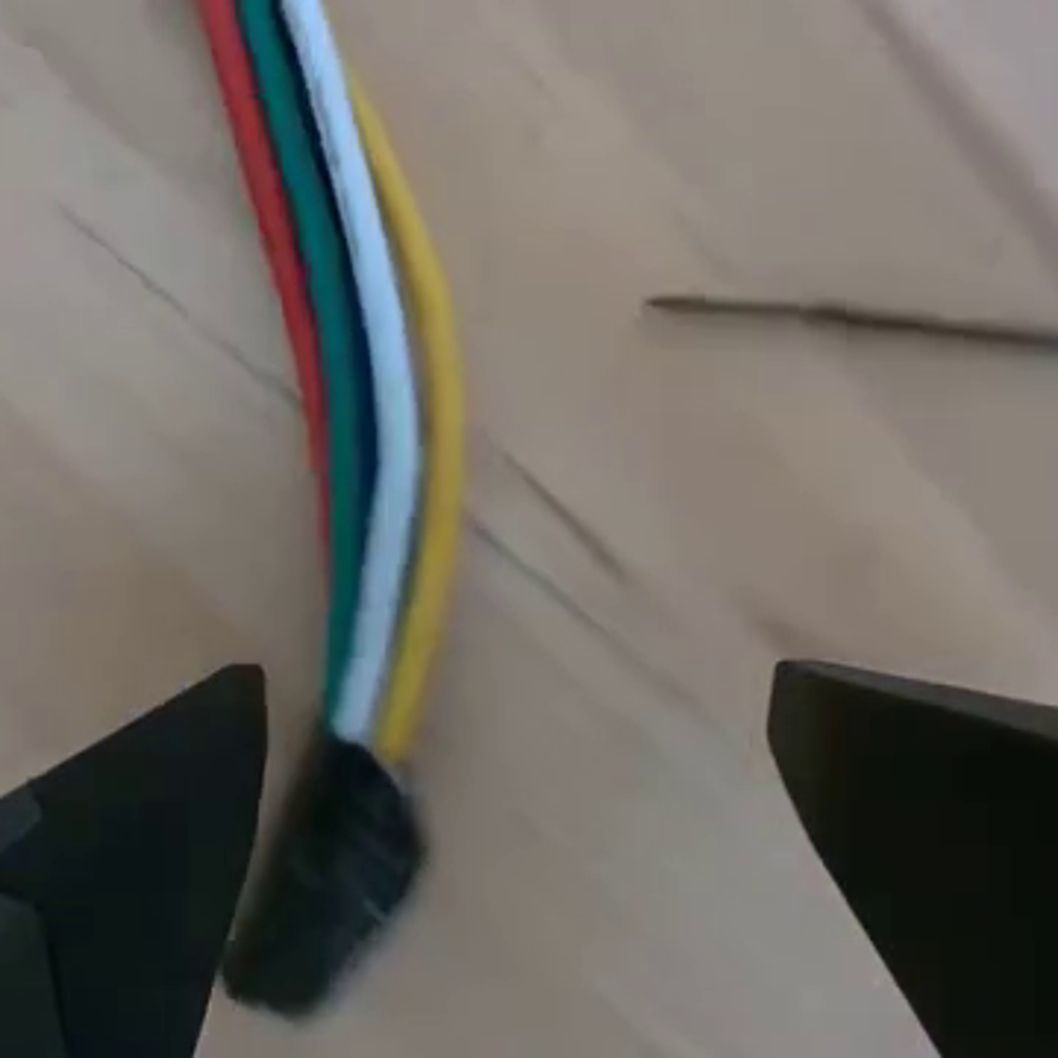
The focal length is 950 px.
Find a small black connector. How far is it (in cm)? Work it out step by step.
Position in the image: (348, 850)
Opposite edges: (269, 861), (394, 911)
Span in pixels = √((394 - 269)² + (911 - 861)²) = 135 px
Physical span ≈ 1.9 cm
Distance = focal length × physical span / span in pixels = 950 × 1.9 / 135 = 13.4 cm
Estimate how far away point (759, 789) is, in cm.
14.2
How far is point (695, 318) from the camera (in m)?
0.138
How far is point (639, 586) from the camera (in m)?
0.139
